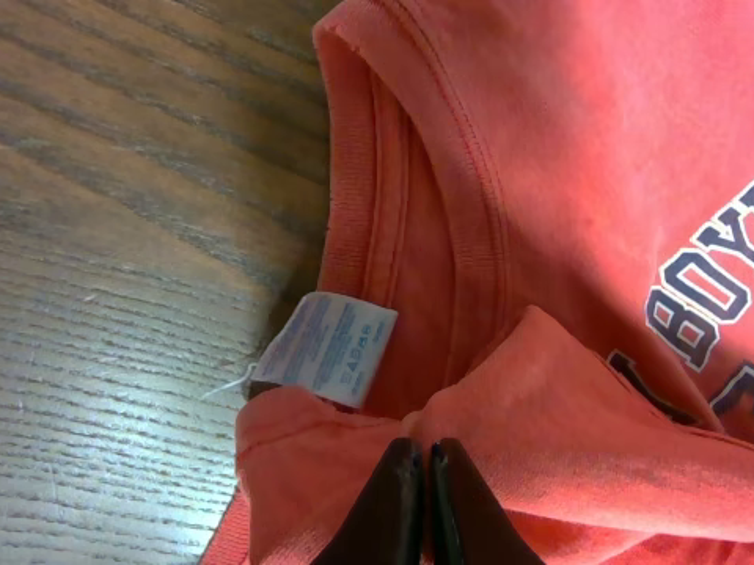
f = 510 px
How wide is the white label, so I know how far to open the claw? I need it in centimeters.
3.0 centimetres
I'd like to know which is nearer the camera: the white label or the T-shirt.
The white label
